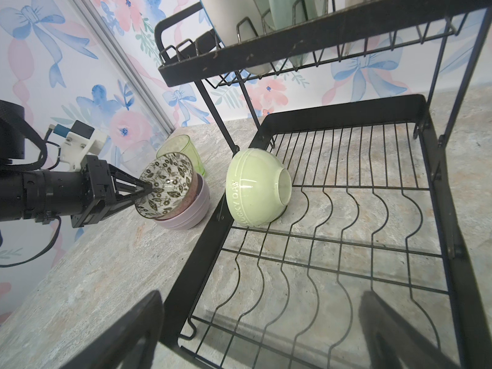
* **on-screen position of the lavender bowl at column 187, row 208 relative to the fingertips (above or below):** above
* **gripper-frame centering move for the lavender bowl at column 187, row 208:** left: 11.9 cm and down: 9.9 cm
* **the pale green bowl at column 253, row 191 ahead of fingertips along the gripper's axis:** 17.3 cm
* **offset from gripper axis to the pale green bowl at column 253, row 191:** left: 0.7 cm and down: 4.0 cm
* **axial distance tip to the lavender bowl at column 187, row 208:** 22.9 cm
